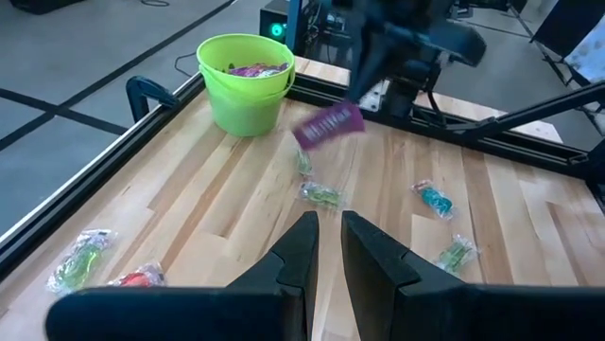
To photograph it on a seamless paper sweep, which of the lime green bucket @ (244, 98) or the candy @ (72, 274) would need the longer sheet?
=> The lime green bucket
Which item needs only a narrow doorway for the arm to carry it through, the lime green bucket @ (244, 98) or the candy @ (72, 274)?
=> The candy
